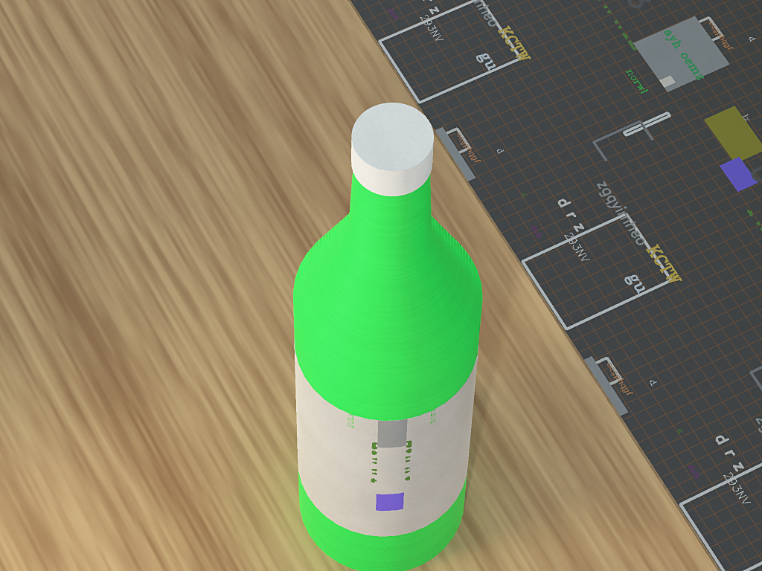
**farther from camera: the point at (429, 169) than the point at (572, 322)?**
No.

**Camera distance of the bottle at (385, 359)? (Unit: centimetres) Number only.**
106.7

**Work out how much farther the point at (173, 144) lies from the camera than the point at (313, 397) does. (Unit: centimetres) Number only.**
23.2

